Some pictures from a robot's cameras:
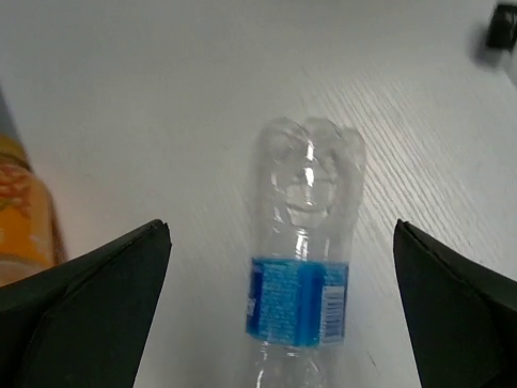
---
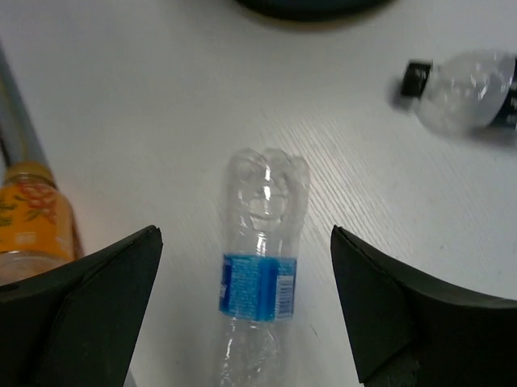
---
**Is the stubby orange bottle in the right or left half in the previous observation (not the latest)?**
Left.

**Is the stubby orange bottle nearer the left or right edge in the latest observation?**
Left.

